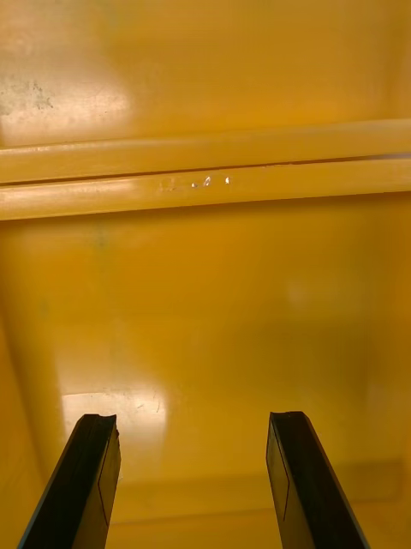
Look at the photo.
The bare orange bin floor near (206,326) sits 24.0 cm from the camera.
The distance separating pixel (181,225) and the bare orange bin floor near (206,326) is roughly 7.4 cm.
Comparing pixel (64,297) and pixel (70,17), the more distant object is pixel (64,297).
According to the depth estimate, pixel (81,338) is 24.0 cm from the camera.
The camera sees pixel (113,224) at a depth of 21.8 cm.
